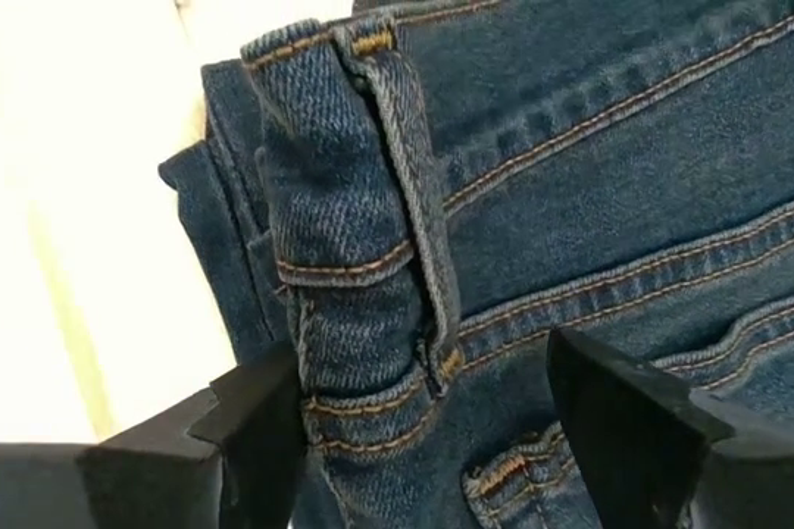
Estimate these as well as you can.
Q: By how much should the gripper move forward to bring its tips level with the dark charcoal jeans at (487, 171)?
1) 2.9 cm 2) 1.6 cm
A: 2)
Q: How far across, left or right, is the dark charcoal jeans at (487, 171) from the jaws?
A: Right 1.3 cm.
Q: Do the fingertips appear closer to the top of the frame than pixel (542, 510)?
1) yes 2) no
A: 1)
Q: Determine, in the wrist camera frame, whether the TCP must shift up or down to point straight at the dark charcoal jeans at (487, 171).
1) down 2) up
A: 2)
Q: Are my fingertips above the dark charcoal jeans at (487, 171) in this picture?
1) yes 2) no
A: 2)
